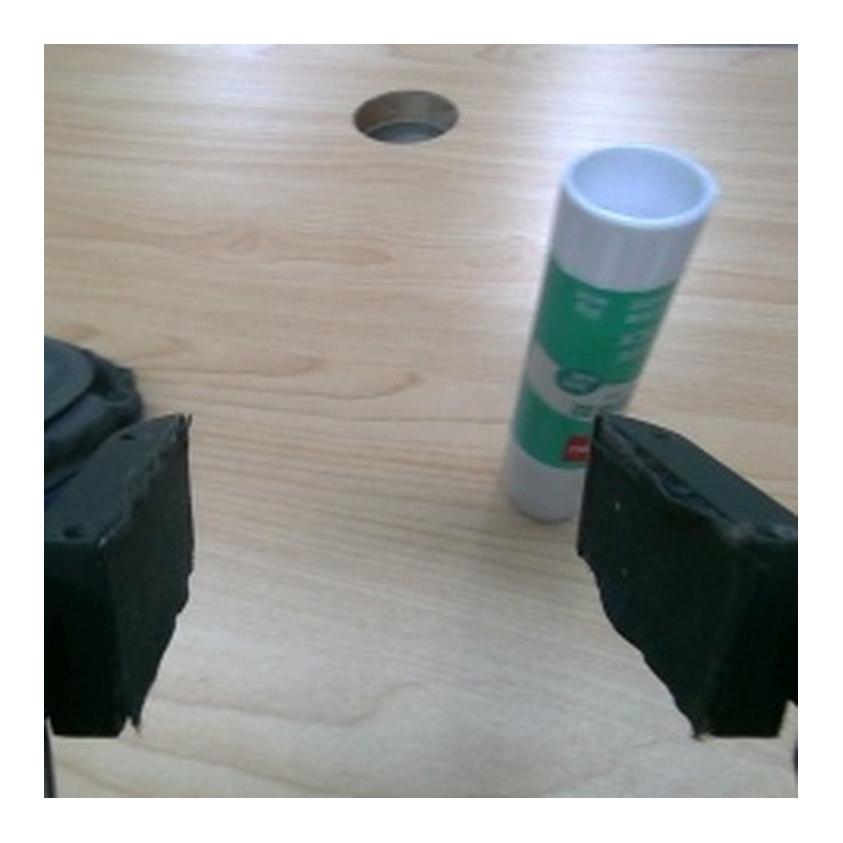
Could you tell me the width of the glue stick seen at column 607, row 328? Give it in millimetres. About 24 mm.
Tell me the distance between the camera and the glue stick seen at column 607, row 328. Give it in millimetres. About 131 mm.
